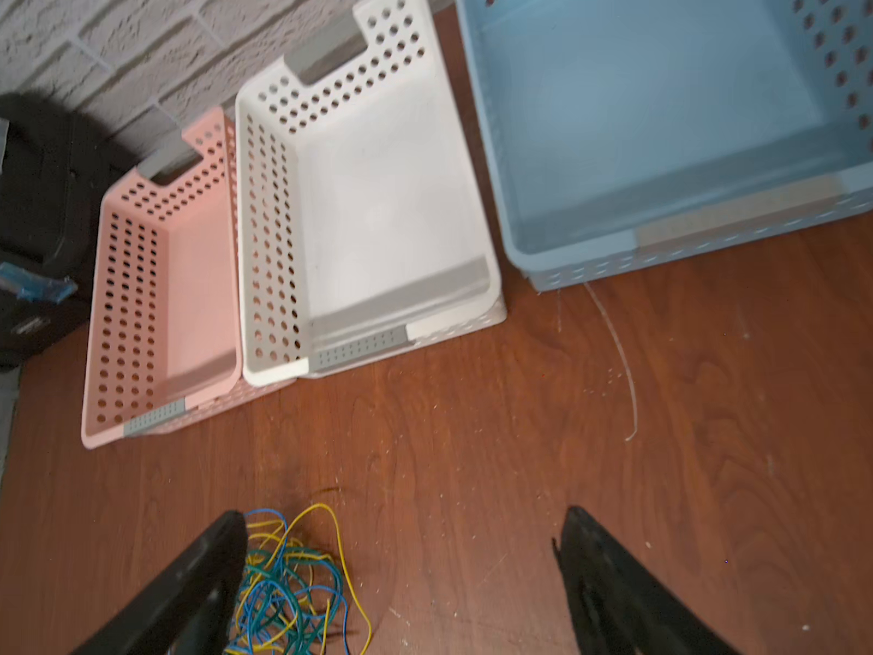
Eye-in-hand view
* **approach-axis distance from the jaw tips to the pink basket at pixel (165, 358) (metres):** 0.310
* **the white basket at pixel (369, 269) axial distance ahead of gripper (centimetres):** 26.8
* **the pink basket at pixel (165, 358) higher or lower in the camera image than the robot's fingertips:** higher
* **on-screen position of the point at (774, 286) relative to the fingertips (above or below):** above
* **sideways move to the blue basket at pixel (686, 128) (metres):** right: 0.197
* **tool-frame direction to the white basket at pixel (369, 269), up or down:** down
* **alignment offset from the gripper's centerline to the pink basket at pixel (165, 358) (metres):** left: 0.289, then down: 0.146
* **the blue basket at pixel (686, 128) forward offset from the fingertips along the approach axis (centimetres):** 22.7
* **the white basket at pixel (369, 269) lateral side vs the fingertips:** left
